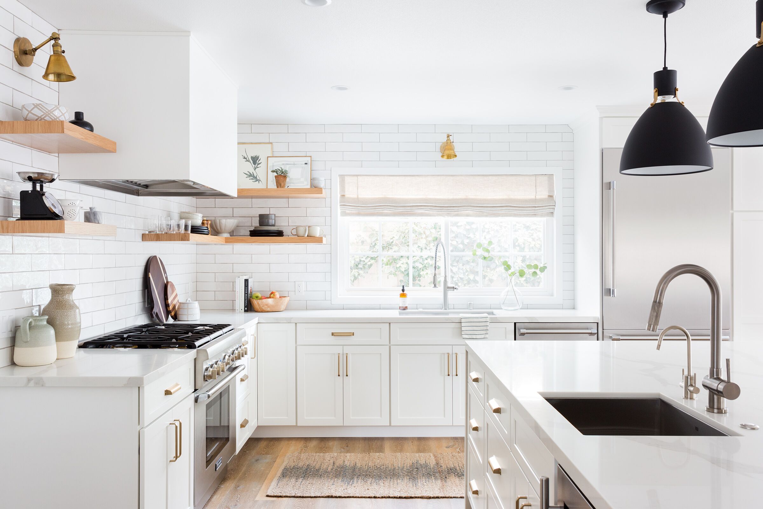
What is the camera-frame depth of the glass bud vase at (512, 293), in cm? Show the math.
Opposite edges: (511, 276), (511, 310)
Actual size across the view ≈ 29.1 cm
Size in pixels = 310 - 276 = 34 px
Focal length ≈ 500 px
Distance = focal length · actual size / size in pixels = 500 · 29.1 / 34 = 427.9 cm
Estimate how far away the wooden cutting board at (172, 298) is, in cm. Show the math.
Opposite edges: (170, 281), (174, 320)
Actual size across the view ≈ 28.0 cm
Size in pixels = √((174 - 170)² + (320 - 281)²) = 39 px
Distance = focal length · actual size / size in pixels = 500 · 28.0 / 39 = 359.0 cm
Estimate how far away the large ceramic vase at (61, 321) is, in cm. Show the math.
Opposite edges: (55, 283), (69, 357)
Actual size across the view ≈ 34.7 cm
Size in pixels = √((69 - 55)² + (357 - 283)²) = 75 px
Distance = focal length · actual size / size in pixels = 500 · 34.7 / 75 = 231.3 cm
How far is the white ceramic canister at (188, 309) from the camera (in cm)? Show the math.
Opposite edges: (177, 311), (200, 311)
Actual size across the view ≈ 16.0 cm
Size in pixels = 200 - 177 = 23 px
Distance = focal length · actual size / size in pixels = 500 · 16.0 / 23 = 347.8 cm
